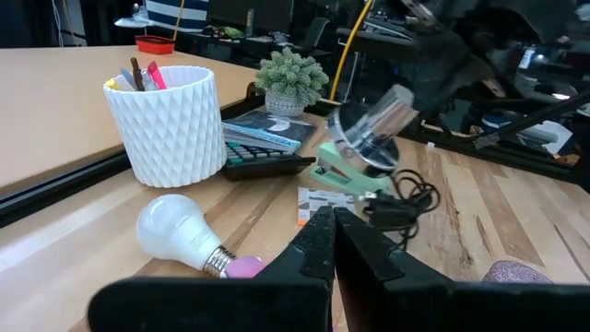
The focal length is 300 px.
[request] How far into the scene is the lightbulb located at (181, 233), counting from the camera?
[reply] It's roughly 25.6 cm from the lens.
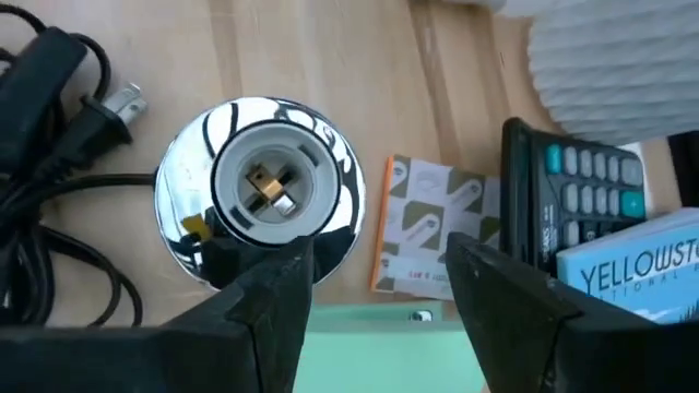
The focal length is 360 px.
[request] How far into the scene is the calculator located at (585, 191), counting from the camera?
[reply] It's roughly 20.6 cm from the lens.
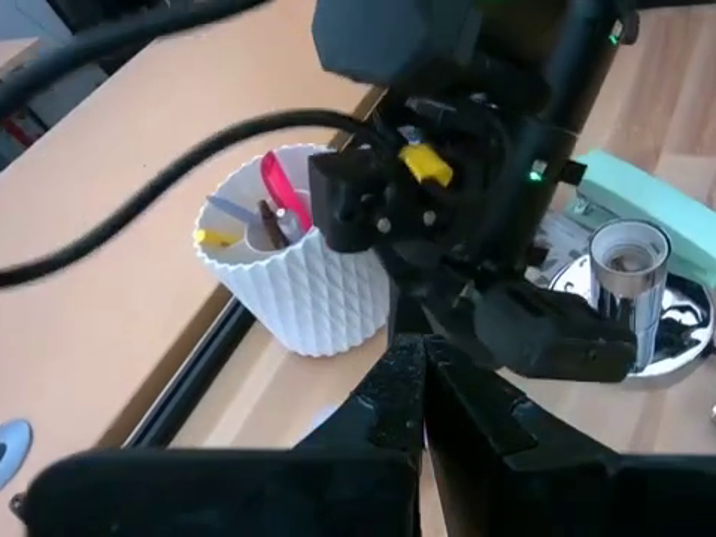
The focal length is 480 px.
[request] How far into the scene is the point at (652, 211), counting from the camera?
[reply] It's roughly 30.8 cm from the lens.
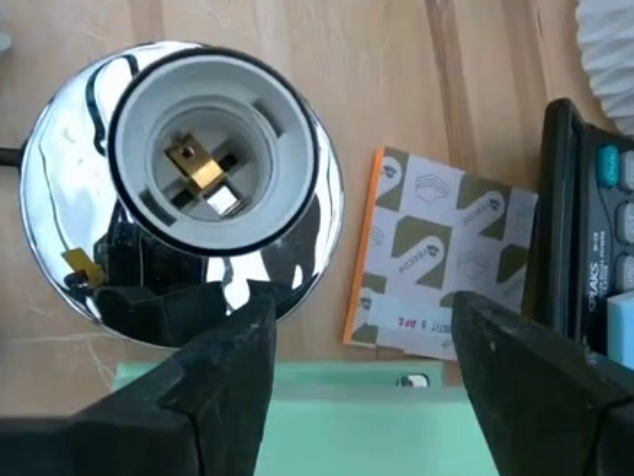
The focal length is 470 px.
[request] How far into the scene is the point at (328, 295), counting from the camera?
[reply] It's roughly 17.3 cm from the lens.
